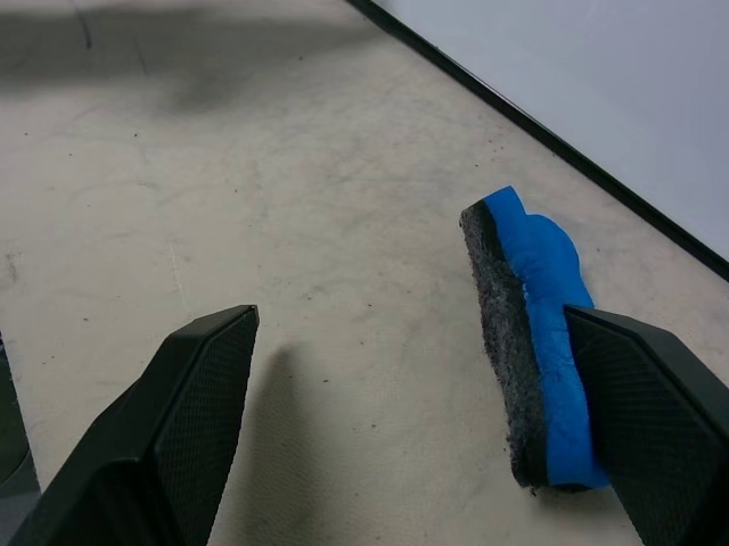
Input: Identify whichever of the eraser @ 537,341 and the point at 416,350 lies farther from the camera.
[A] the eraser @ 537,341 [B] the point at 416,350
Output: B
Input: I need to know which of the point at 270,215 and the point at 426,482 is farther from the camera.
[A] the point at 270,215 [B] the point at 426,482
Output: A
Input: Could you tell me how far apart the eraser @ 537,341 and the point at 231,35 really are?
[A] 7.8 inches [B] 16.0 inches
Output: A
Input: Estimate, in the real 3D scene, the distance from the point at 270,215 to the point at 345,238.
[A] 1.0 inches [B] 0.5 inches
Output: A
Input: Is the point at 622,466 nearer to the point the photo was taken from than the point at 554,231?
[A] No [B] Yes
Output: B
Input: Does the camera see the point at 231,35 from a shorter distance than the point at 345,238?
[A] No [B] Yes
Output: A
Input: If you measured straight from the point at 622,466 to the point at 426,482 with a ruler, what would you get?
[A] 2.7 inches [B] 1.6 inches
Output: B
